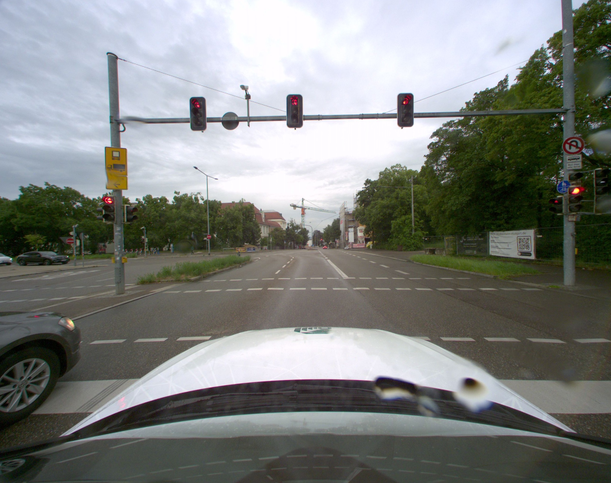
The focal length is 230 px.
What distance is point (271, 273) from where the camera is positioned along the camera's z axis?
1181 cm

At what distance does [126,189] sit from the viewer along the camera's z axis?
7.58 metres

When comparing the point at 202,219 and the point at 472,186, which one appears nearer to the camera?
the point at 472,186

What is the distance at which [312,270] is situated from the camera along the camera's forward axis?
40.9ft

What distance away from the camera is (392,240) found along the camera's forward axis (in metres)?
39.2

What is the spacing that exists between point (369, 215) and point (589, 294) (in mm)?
34115

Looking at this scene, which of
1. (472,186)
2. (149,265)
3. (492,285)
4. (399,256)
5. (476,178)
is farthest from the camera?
(399,256)

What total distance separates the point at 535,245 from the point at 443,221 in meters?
7.24

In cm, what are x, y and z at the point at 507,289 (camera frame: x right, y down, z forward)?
(625, 155, 722)

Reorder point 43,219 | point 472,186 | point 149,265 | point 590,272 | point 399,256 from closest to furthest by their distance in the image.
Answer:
point 590,272
point 472,186
point 149,265
point 399,256
point 43,219

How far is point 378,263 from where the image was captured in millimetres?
16312

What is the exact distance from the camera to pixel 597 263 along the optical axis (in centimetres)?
1041

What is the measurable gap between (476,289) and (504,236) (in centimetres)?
1157

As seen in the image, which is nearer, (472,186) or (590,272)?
(590,272)

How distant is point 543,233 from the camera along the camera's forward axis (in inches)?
619

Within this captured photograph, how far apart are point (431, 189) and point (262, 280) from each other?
17901 mm

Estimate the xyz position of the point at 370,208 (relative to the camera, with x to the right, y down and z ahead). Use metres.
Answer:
(11.60, -5.89, 43.30)

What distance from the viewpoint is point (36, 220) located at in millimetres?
39037

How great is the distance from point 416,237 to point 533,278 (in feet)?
81.9

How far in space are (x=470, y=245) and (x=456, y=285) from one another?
1341 cm

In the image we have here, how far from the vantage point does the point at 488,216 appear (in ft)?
57.6

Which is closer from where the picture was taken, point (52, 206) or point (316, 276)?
point (316, 276)

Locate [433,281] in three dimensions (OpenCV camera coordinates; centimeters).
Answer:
(474, 157, 879)
